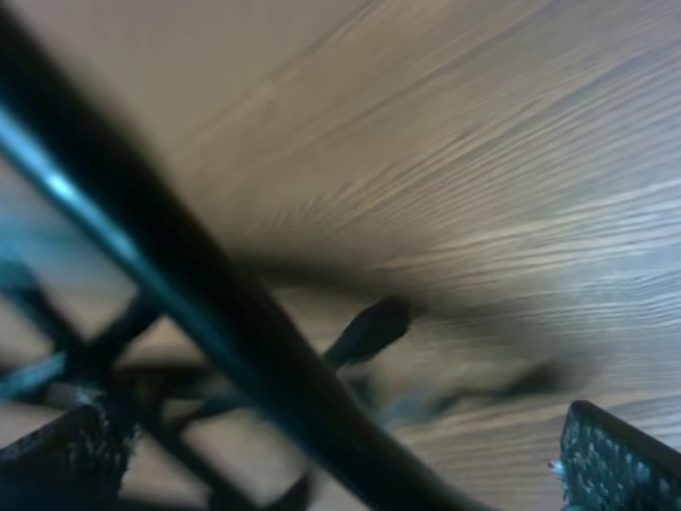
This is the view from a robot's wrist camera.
> Checking: how far is point (378, 162) from my camera right now? No need to be exact.
Roughly 59 centimetres.
> Tell me how far it is between point (485, 251) and point (478, 247). No need to be exact.
Roughly 1 centimetre.
> How far off is point (207, 169) from point (378, 162)? No need to be exact.
Roughly 43 centimetres.
> I'd like the distance from the camera to point (207, 443). No need to be exact.
Roughly 74 centimetres.
